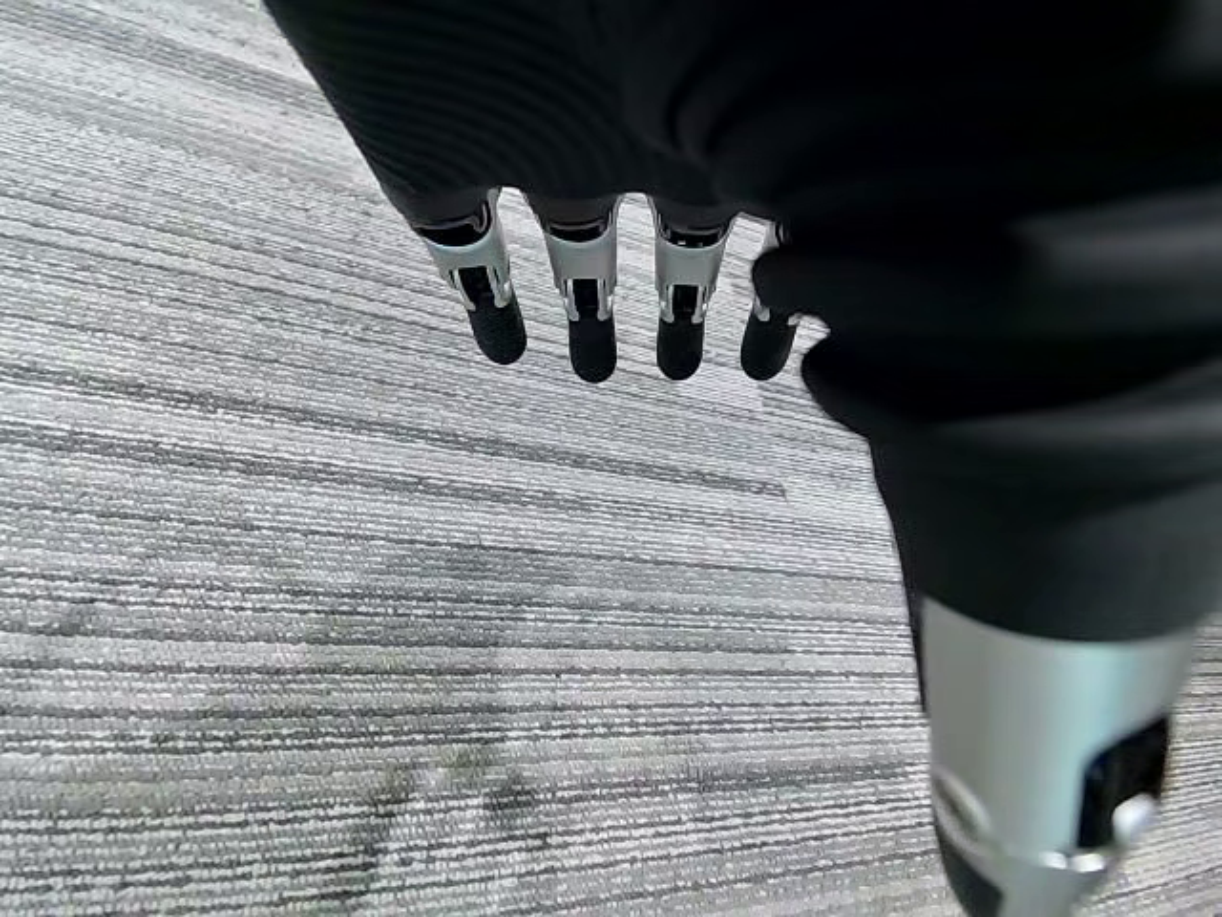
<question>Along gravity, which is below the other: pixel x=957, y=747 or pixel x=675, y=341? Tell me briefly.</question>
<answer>Of pixel x=957, y=747 and pixel x=675, y=341, pixel x=675, y=341 is lower.</answer>
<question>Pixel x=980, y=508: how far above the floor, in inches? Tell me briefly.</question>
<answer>Measured up from the floor, pixel x=980, y=508 is at 10.3 inches.</answer>
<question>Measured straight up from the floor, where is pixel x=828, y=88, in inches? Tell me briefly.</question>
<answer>Measured up from the floor, pixel x=828, y=88 is at 11.0 inches.</answer>
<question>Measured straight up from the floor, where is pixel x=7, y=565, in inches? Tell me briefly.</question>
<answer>Pixel x=7, y=565 is 0.0 inches above the floor.</answer>
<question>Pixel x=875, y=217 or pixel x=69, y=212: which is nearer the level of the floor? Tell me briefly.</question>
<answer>Of pixel x=875, y=217 and pixel x=69, y=212, pixel x=69, y=212 is lower.</answer>
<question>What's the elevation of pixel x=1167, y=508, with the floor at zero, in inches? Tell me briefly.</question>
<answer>Relative to the floor, the height of pixel x=1167, y=508 is 10.7 inches.</answer>
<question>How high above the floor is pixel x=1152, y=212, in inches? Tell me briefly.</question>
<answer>Relative to the floor, the height of pixel x=1152, y=212 is 11.3 inches.</answer>
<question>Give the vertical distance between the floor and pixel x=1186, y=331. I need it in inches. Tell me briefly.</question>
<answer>Measured up from the floor, pixel x=1186, y=331 is at 11.1 inches.</answer>
